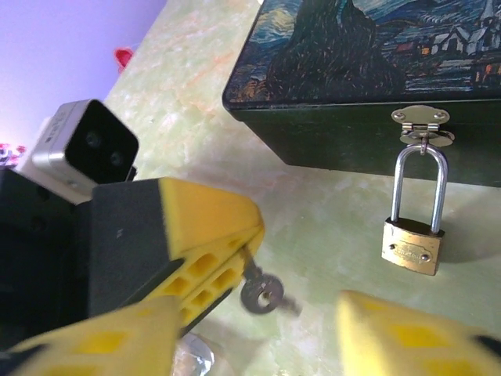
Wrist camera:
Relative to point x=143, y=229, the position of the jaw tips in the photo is lower.
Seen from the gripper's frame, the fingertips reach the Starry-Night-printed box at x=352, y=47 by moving 0.051 m right, 0.073 m up and 0.106 m forward.
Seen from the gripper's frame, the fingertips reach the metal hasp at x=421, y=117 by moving 0.072 m right, 0.045 m up and 0.064 m forward.
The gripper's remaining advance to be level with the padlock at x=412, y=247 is 0.068 m.
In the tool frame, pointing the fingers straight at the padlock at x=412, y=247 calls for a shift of 0.086 m right and 0.026 m down.
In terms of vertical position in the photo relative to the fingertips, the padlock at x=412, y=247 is further up.
